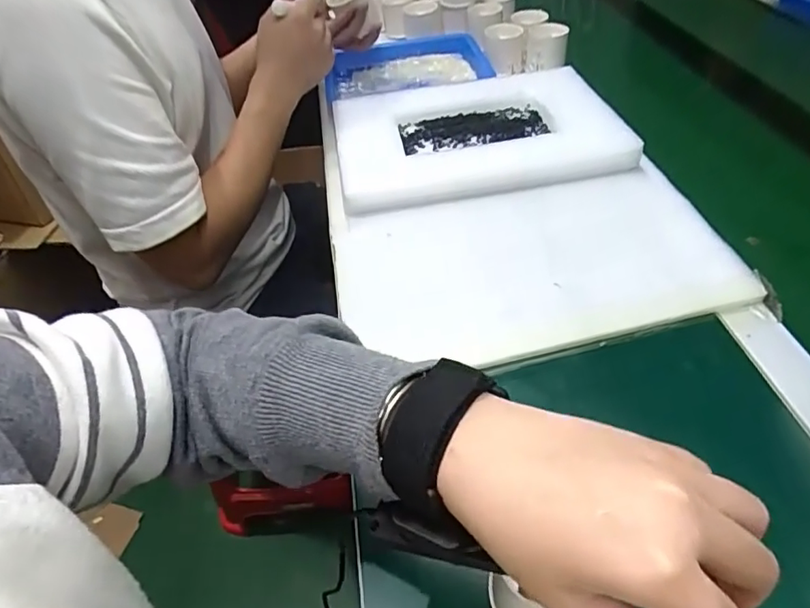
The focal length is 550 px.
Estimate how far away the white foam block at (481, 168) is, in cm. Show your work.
Opposite edges: (339, 170), (632, 129)
Real span ≈ 33.1 cm
Span in the image = sqrt((632 - 339)^2 + (170 - 129)^2) = 296 px
Distance from the camera = focal length * real span / span in the image = 550 * 33.1 / 296 = 61.5 cm
